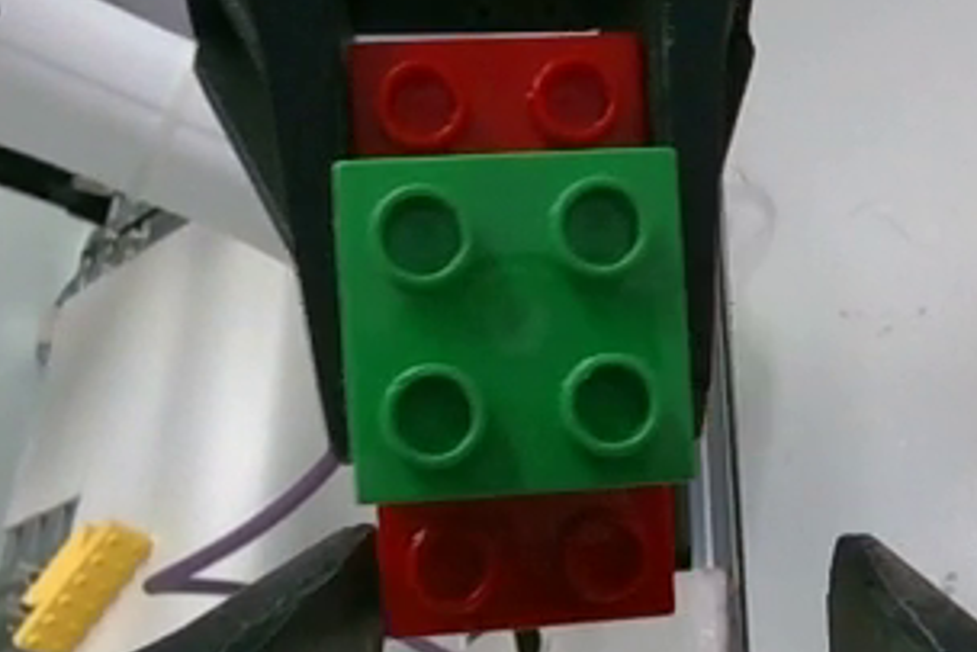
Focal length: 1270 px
Q1. Grasp planning: width of the green lego at pixel (x=512, y=290) in inches?
A1. 1.2 inches

Q2. please estimate depth for the red lego at pixel (x=519, y=563)
Measure in inches.
A2. 5.1 inches

Q3. Estimate the camera's range to the yellow lego at pixel (x=98, y=563). Measure in inches.
A3. 30.0 inches

Q4. What distance separates the yellow lego at pixel (x=98, y=563) from the red lego at pixel (x=519, y=563) in inches?
A4. 28.1 inches

